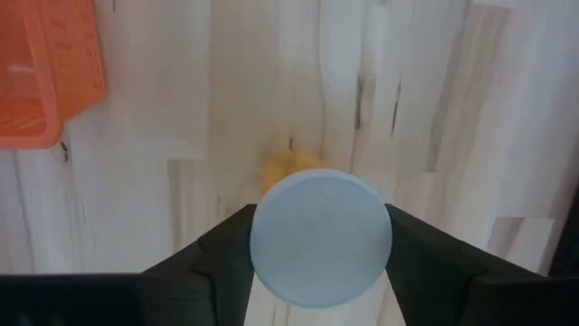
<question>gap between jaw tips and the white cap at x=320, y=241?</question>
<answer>0.021 meters</answer>
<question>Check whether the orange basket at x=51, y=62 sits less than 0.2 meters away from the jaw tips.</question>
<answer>Yes</answer>
